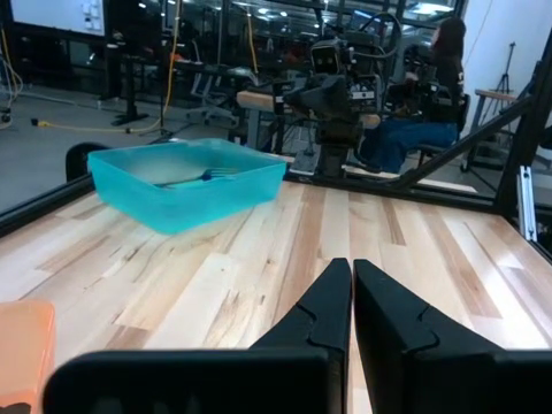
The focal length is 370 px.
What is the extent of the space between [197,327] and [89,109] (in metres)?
5.181

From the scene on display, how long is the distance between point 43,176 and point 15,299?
282.7 centimetres

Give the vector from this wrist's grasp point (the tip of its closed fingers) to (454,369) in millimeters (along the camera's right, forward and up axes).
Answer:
(0, -65, 0)

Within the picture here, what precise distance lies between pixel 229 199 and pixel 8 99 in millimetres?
4968

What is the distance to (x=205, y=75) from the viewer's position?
471.6 cm

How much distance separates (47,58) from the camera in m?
4.969

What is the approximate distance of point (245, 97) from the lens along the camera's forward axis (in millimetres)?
2062

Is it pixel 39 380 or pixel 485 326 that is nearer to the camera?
pixel 39 380

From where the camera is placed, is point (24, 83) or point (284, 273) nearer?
point (284, 273)

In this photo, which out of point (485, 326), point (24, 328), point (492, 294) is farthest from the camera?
point (492, 294)

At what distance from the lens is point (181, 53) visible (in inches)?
176.71

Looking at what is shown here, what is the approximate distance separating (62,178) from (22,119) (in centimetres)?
180.2

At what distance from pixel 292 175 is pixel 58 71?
5.358 meters

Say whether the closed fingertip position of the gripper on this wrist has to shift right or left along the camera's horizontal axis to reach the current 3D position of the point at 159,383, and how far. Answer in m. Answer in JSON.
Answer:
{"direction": "left", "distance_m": 0.033}

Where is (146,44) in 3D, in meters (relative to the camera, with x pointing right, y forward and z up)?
(-1.400, 4.248, 1.783)

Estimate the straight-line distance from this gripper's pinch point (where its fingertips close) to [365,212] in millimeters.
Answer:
562

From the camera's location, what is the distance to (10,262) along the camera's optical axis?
413mm

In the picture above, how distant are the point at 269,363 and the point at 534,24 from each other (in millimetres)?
5550

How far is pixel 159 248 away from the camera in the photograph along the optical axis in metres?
0.468

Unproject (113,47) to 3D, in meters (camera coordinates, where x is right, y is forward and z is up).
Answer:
(-1.765, 4.285, 1.745)

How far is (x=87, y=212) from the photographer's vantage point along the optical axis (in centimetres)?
53.7

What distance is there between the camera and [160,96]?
5.000 meters

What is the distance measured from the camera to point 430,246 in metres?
0.549

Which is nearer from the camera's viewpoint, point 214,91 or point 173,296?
point 173,296

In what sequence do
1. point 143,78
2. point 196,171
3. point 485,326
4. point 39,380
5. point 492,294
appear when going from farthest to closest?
point 143,78 > point 196,171 > point 492,294 > point 485,326 > point 39,380

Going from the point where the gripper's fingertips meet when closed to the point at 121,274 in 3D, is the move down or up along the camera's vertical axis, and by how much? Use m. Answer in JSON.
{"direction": "down", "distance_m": 0.051}

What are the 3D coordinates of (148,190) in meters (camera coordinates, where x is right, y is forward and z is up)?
(-0.156, 0.482, 0.021)
